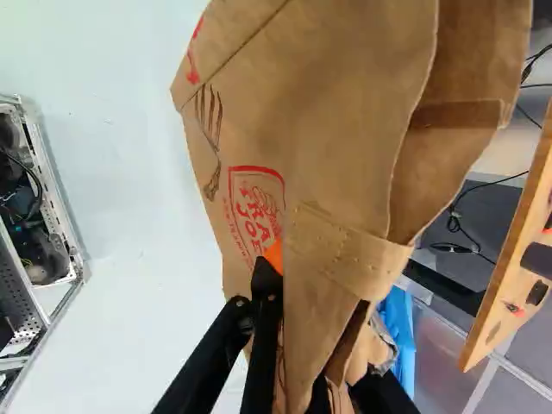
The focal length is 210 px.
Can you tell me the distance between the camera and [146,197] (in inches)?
29.01

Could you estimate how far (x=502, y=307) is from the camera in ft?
1.73

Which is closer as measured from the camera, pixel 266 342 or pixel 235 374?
pixel 266 342

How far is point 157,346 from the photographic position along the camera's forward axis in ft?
2.99

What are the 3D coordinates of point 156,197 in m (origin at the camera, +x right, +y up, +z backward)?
(-0.462, 0.065, -0.749)

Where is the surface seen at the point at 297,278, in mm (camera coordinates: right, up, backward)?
(7, -29, -93)

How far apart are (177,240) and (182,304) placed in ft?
1.01

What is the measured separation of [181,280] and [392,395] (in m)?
0.95

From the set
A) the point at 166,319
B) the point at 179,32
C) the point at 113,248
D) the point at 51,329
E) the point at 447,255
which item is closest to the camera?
the point at 51,329

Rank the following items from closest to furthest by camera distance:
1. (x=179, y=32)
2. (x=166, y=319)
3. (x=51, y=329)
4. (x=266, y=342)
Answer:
(x=266, y=342) → (x=51, y=329) → (x=179, y=32) → (x=166, y=319)

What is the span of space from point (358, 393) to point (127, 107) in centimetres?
87.2

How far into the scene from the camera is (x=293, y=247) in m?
0.10

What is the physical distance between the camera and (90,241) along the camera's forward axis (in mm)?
709

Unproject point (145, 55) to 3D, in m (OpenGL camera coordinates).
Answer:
(-0.425, 0.490, -0.621)

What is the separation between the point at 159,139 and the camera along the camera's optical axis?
701 mm

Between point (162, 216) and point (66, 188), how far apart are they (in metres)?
0.28

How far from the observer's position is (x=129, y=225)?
74.2 centimetres

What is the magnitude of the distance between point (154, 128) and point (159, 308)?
71.8 cm

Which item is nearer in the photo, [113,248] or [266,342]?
[266,342]

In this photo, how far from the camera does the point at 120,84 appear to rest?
620 millimetres

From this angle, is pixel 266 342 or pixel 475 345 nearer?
pixel 266 342

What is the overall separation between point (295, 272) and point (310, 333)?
2.6 centimetres

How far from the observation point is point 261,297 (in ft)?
0.42
